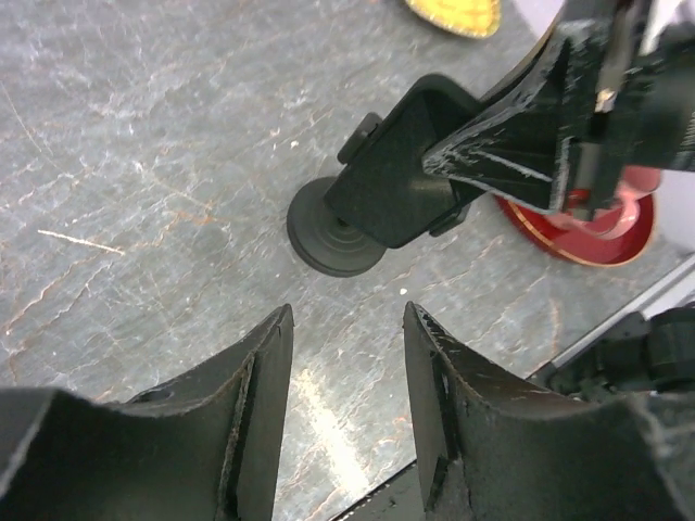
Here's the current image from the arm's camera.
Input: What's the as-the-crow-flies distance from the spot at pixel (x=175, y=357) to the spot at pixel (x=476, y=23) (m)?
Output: 0.614 metres
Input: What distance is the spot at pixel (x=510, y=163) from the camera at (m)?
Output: 0.220 metres
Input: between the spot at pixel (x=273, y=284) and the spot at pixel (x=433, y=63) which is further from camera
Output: the spot at pixel (x=433, y=63)
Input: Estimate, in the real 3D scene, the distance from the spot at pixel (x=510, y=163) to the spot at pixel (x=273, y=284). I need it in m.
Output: 0.262 metres
